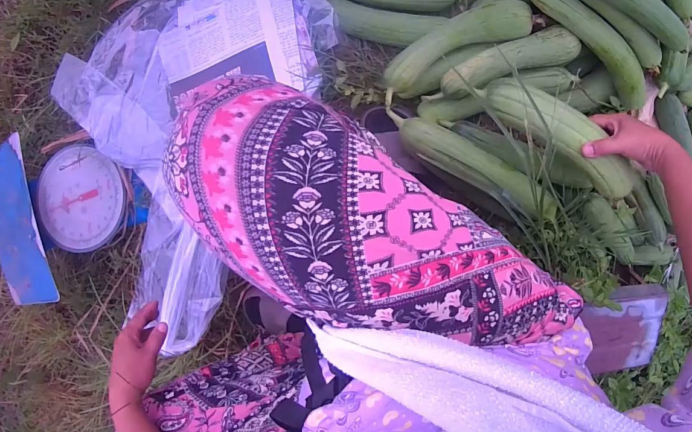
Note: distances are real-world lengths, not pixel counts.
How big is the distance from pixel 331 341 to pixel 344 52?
450mm

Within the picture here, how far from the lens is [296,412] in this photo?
0.299 m

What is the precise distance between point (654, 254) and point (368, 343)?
0.644 metres

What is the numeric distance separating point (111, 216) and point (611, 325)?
977 mm

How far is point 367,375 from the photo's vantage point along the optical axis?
23.7 centimetres

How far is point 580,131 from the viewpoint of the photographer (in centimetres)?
39.8

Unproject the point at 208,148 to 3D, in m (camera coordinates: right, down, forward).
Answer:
(-0.085, -0.041, 0.211)

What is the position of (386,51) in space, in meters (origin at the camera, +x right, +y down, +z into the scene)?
(0.057, -0.275, 0.573)

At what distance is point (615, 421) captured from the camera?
116 millimetres

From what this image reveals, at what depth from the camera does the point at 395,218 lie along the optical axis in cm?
25.3

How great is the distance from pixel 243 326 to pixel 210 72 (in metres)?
0.491

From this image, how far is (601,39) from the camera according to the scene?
0.380 meters

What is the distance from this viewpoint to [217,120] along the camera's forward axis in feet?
0.705

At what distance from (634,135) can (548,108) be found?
0.393 ft

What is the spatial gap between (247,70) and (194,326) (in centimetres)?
46.2

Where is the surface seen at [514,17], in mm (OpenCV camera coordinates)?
(224, -289, 432)

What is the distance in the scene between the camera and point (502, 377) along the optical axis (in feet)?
0.576

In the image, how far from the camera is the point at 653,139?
0.332 m

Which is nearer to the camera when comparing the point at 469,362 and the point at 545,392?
the point at 545,392
